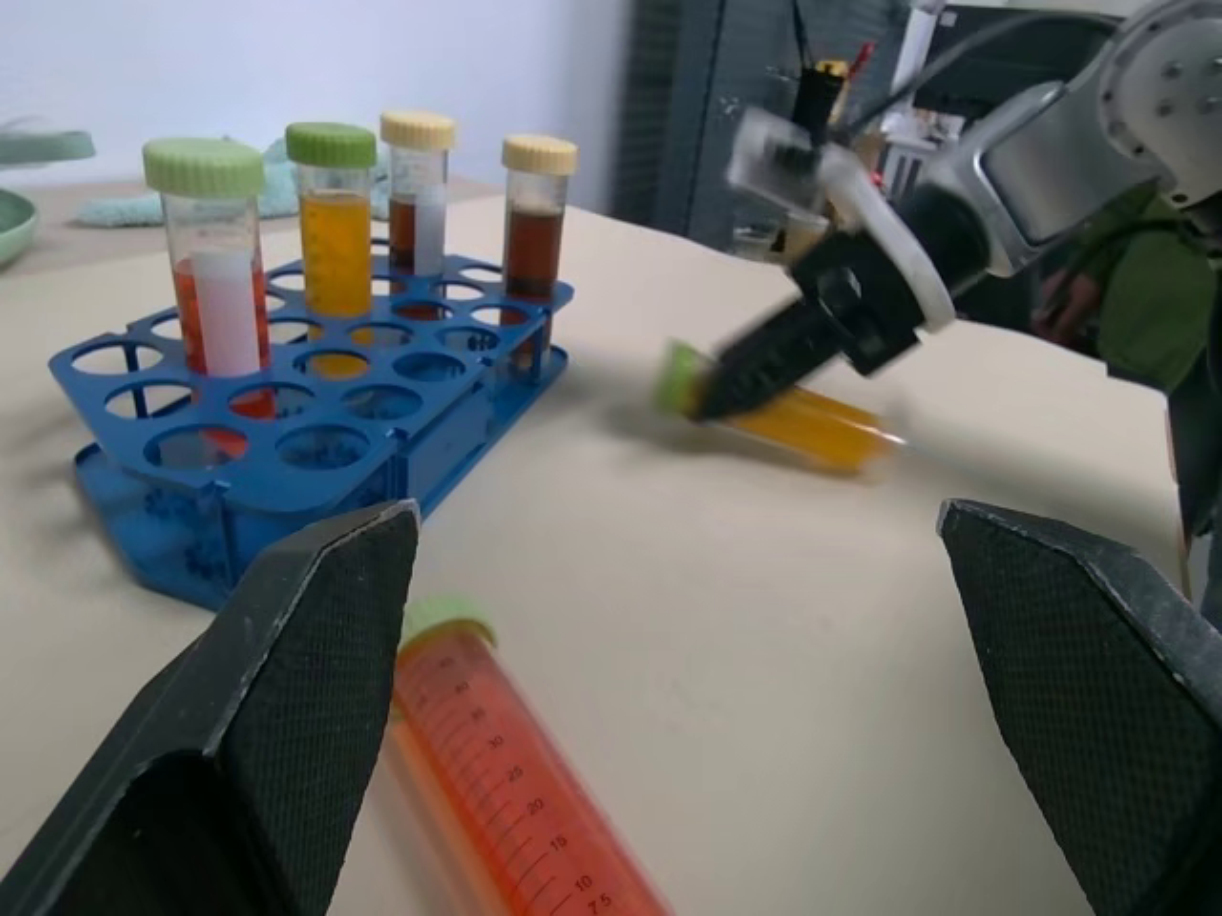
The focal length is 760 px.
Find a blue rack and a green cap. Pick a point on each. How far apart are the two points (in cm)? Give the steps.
Blue rack: pixel (193, 481), depth ≈ 20.8 cm
Green cap: pixel (319, 144), depth ≈ 28.5 cm
Gap across the image ≈ 12.7 cm
Depth gap = 28.5 − 20.8 = 7.7 cm
Straight-line distance = √(gap across the image² + depth gap²) = √(12.7² + 7.7²) = 14.9 cm
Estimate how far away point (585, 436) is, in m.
0.355
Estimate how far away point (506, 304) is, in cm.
36.6
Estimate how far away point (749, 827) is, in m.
0.187
